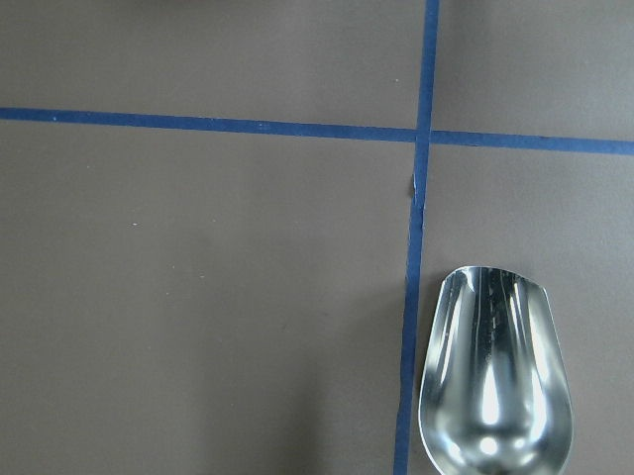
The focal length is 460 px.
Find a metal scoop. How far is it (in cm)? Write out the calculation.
Position in the image: (496, 411)
Opposite edges: (424, 370), (564, 370)
Size in pixels = 564 - 424 = 140 px
Actual size ≈ 9.4 cm
Distance = focal length · actual size / size in pixels = 460 · 9.4 / 140 = 30.9 cm
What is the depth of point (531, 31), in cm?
34.1
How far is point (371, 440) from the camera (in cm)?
33.6
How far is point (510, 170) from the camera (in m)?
0.34
